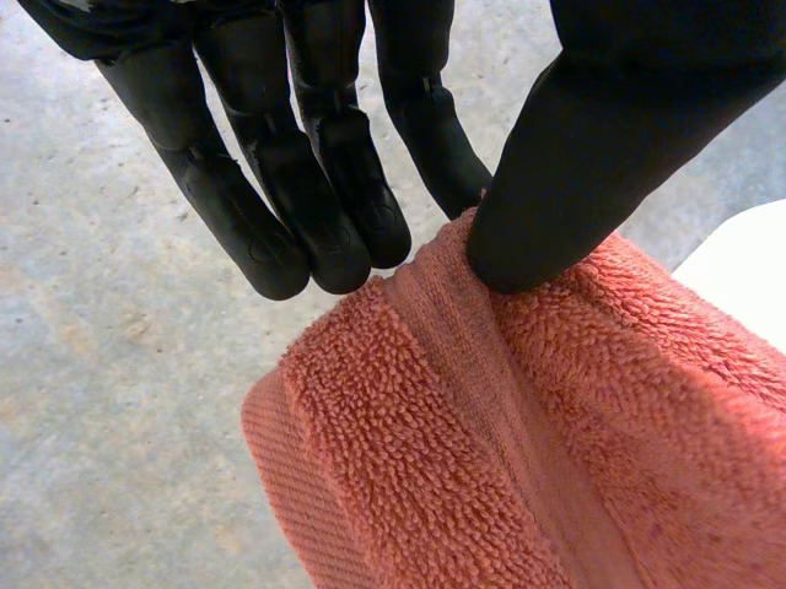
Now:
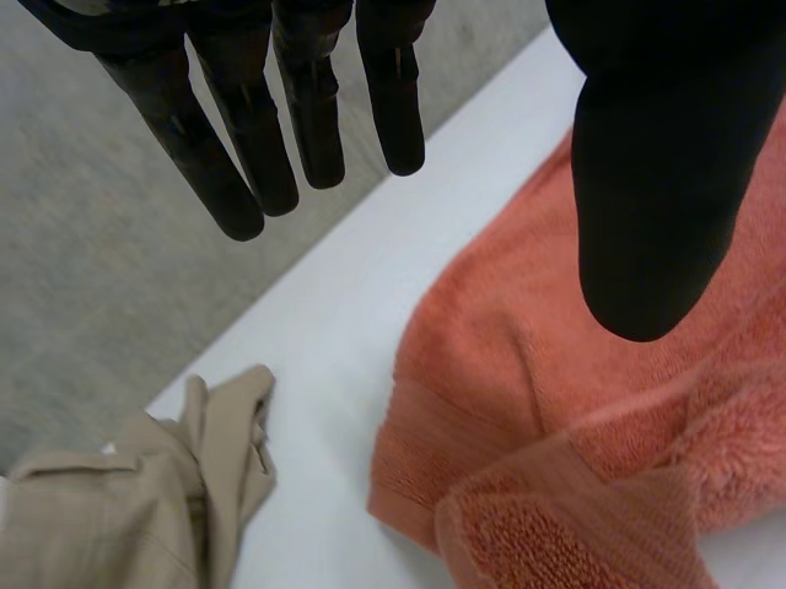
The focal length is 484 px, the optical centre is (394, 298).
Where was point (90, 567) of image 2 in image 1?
out of view
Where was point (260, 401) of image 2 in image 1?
out of view
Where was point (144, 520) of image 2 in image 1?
out of view
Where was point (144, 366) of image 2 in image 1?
out of view
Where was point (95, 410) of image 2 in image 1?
out of view
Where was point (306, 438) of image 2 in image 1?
out of view
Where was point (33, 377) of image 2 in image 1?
out of view
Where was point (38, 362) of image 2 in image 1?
out of view
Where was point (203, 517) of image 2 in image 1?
out of view
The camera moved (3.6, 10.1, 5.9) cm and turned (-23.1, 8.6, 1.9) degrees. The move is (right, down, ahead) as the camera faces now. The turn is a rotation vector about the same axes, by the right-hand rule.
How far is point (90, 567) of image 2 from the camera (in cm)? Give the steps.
In image 1: out of view, so can't triangulate
Depth ~ 21.8 cm
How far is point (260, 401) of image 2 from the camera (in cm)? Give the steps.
In image 1: out of view, so can't triangulate
Depth ~ 39.0 cm
